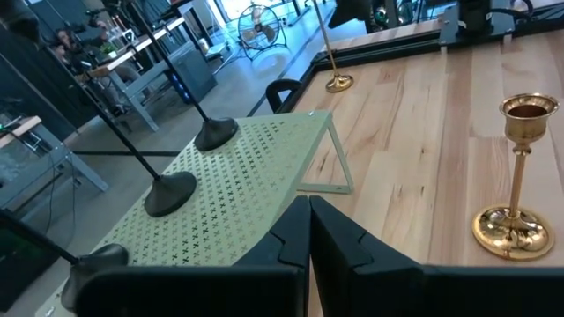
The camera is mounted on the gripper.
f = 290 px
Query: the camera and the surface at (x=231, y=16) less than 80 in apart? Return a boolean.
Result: false
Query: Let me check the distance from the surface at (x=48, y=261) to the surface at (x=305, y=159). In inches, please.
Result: 106.6
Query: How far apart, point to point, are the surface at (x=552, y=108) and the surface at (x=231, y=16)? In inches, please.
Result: 208.5
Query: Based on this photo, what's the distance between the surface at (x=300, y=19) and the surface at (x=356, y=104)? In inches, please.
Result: 180.2
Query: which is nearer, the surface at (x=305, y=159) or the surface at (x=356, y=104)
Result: surface at (x=305, y=159)
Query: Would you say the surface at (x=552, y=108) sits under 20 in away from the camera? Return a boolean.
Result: true
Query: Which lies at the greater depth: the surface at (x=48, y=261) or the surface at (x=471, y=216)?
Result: surface at (x=48, y=261)
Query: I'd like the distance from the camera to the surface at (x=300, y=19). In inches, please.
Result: 182.6
